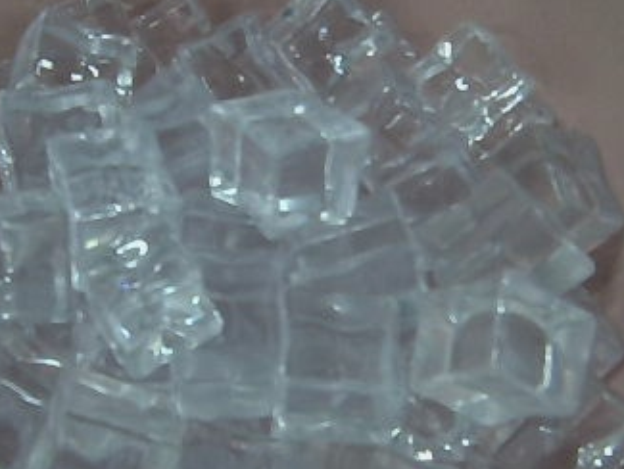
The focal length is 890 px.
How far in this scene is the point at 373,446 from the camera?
0.532 ft

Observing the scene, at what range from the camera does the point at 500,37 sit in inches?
8.60

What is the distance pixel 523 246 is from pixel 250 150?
5.9 centimetres

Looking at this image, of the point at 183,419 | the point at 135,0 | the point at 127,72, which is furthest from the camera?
the point at 135,0

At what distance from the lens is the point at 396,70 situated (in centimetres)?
21.3

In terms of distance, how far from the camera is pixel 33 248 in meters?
0.162

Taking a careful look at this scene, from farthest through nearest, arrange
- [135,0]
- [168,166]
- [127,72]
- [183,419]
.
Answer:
[135,0]
[127,72]
[168,166]
[183,419]

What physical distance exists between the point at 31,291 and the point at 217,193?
4.1cm

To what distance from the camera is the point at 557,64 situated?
8.39 inches

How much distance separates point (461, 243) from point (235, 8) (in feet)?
0.310

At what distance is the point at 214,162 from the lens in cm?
17.9

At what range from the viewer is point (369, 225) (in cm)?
18.0

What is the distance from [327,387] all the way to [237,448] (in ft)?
0.066

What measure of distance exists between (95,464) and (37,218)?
4.7 cm

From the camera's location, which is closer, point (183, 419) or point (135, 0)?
point (183, 419)

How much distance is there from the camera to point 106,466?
150 mm

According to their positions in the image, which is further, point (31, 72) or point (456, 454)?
point (31, 72)

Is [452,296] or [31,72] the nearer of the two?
[452,296]

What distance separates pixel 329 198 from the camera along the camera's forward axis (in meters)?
0.177

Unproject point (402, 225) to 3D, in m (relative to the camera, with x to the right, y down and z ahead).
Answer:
(0.018, -0.002, 0.182)

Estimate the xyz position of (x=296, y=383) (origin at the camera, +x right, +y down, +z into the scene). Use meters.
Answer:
(-0.003, 0.027, 0.163)

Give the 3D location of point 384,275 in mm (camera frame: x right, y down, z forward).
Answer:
(14, 8, 177)

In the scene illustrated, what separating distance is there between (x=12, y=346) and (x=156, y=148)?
0.160 feet
